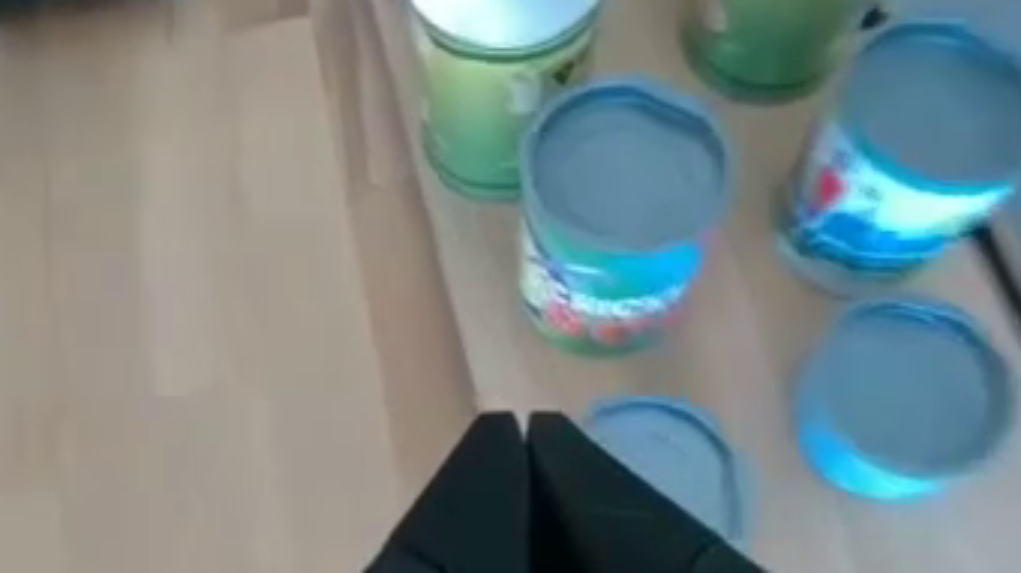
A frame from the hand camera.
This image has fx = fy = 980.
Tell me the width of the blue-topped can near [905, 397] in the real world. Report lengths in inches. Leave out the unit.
2.7
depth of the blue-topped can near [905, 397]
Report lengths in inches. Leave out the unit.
12.2
